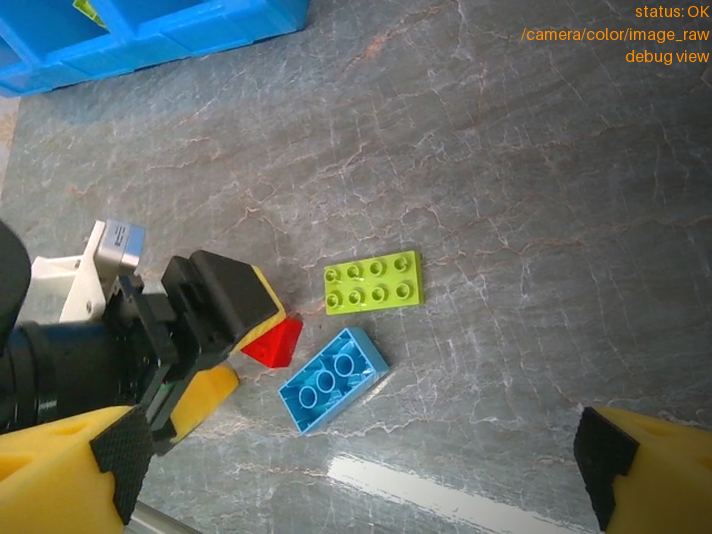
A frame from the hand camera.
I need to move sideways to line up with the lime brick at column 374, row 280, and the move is 0.8cm right.
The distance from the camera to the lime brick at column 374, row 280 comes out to 26.6cm.
